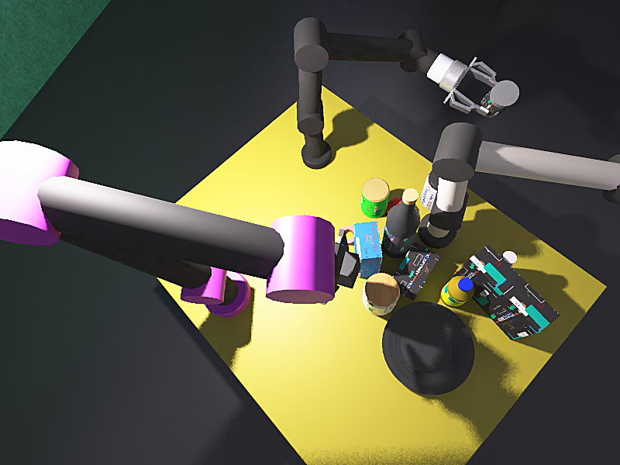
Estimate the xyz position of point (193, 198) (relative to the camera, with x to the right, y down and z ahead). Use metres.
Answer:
(-0.370, -0.109, 1.152)

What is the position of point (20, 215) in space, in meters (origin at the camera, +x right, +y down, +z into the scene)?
(-0.344, -0.021, 0.431)

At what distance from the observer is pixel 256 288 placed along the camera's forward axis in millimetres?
1015

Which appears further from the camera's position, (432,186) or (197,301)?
(432,186)

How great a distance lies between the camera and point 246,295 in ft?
3.202

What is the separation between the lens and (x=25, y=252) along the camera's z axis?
1.880 meters

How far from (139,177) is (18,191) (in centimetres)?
166.6

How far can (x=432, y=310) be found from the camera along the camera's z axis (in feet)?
3.040

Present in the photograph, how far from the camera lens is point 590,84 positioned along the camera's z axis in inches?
74.12

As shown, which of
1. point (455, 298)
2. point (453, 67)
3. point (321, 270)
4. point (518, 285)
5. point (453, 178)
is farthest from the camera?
point (453, 67)

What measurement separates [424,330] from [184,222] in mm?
687

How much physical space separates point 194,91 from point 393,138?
4.930ft

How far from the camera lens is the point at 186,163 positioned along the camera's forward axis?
1979 millimetres

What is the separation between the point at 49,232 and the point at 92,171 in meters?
1.840

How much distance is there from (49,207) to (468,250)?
0.930 m

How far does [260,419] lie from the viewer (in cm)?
145.7

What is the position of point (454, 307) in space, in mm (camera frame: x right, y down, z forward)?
(371, 192, 931)

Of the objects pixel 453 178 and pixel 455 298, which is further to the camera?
pixel 455 298

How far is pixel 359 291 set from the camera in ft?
3.214

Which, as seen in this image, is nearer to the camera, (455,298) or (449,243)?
(455,298)

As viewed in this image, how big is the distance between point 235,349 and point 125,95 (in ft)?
6.403

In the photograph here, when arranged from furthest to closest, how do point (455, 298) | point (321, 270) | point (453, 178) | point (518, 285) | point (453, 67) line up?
point (453, 67)
point (455, 298)
point (518, 285)
point (453, 178)
point (321, 270)

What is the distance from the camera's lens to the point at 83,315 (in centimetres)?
171.3
